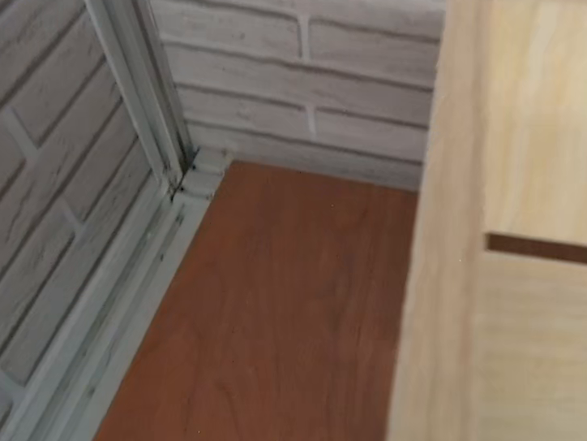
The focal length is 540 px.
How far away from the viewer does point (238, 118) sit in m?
0.594

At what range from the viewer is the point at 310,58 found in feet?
1.650

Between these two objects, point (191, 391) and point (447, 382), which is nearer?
point (447, 382)

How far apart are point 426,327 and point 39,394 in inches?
20.36

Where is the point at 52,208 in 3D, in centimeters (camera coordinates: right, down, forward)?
(-18.7, -1.2, 52.0)

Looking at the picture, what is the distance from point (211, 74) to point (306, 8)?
13.5cm

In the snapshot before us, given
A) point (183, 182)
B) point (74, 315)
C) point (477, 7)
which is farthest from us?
point (183, 182)

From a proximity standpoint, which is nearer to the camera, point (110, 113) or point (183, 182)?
point (110, 113)

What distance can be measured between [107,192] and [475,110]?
51.8 centimetres

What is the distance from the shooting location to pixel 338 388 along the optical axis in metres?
0.452

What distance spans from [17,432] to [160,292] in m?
0.140

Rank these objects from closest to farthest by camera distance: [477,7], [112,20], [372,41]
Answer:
[477,7] → [372,41] → [112,20]

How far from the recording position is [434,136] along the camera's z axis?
10.5cm

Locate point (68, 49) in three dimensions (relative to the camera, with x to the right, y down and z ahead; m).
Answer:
(-0.170, -0.129, 0.494)

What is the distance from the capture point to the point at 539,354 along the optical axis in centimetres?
18.7

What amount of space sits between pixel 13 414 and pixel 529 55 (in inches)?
20.18

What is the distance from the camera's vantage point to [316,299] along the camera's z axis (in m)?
0.498

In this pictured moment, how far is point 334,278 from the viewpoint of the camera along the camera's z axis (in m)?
0.507

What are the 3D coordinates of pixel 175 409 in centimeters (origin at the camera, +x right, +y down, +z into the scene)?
(-8.1, 13.3, 46.2)

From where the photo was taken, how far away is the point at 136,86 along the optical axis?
0.565 metres

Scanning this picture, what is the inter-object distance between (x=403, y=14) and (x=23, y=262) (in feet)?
1.152

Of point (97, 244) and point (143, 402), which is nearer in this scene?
point (143, 402)

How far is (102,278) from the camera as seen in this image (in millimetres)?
588
